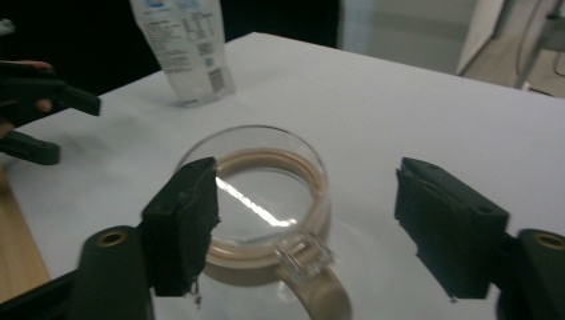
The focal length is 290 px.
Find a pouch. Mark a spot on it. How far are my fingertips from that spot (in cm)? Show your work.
Where the fingertips would meet: at (304, 176), depth ≈ 11.2 cm
Pouch: at (183, 46), depth ≈ 36.5 cm
Ahead = object depth - fingertip depth = 36.5 - 11.2 = 25.3 cm
Right of the fingertips ≈ -13.4 cm
Down from the fingertips ≈ -15.0 cm
Total distance = √(ahead² + right² + down²) = √(25.3² + (-13.4)² + (-15.0)²) = 32.3 cm
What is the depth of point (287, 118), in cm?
37.0
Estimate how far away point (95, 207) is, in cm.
28.4
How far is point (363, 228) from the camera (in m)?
0.237
